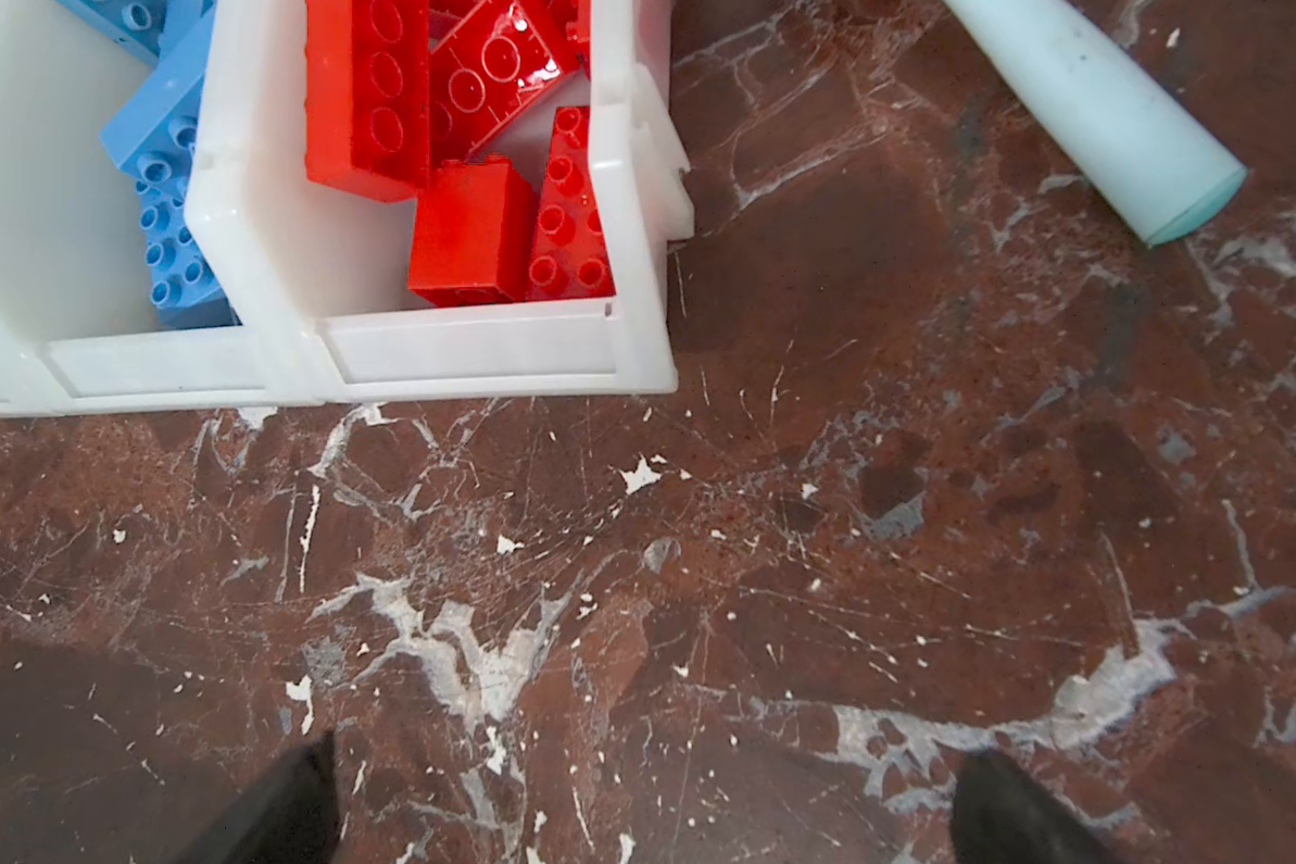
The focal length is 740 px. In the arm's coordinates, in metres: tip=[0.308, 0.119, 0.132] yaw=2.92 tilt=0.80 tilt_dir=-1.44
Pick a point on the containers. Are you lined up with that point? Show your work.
Containers: at (477, 361)
Where the gripper would land if lowered vertically: (771, 670)
Gap right in the image ~ -0.075 m
Gap up in the image ~ 0.082 m
Image right, in the arm's axes = (cos(yaw), sin(yaw)) = (cos(2.92), sin(2.92)) = (-0.976, 0.220)
Image up, in the arm's axes = (-sin(yaw), cos(yaw)) = (-0.220, -0.976)
Move = gap right * image right + gap up * image up = -0.075 * (-0.976, 0.220) + 0.082 * (-0.220, -0.976) = (0.055, -0.097) m
Target = tip + move = (0.308, 0.119) + (0.055, -0.097) = (0.363, 0.022) m
Distance to move = sqrt(0.055**2 + (-0.097)**2) = 0.112 m
Lined up (within 0.02 m)? 0.112 >= 0.02, so no
